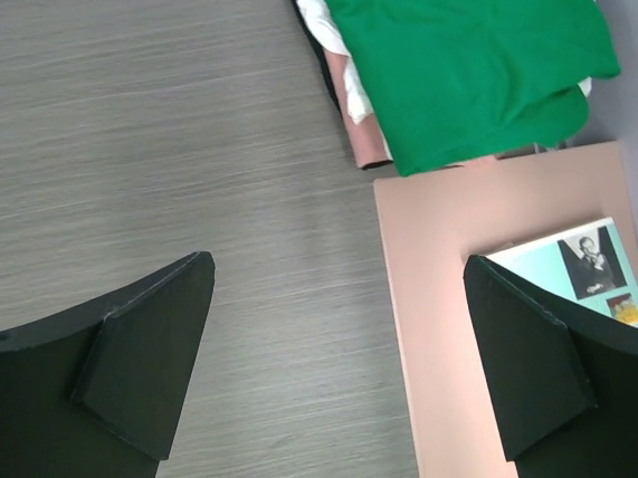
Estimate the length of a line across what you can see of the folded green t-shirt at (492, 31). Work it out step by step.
True size ~ 20.3 cm
Edges: (352, 59), (600, 10)
Apparent size = sqrt((600 - 352)**2 + (59 - 10)**2) = 253 px
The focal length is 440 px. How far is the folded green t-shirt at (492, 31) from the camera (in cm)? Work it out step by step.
Distance from the camera = focal length * true size / apparent size = 440 * 20.3 / 253 = 35.3 cm
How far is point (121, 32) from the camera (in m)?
0.425
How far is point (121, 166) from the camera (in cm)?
41.7
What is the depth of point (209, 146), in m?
0.421
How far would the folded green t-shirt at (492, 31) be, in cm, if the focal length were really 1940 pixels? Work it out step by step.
Distance from the camera = focal length * true size / apparent size = 1940 * 20.3 / 253 = 155.7 cm
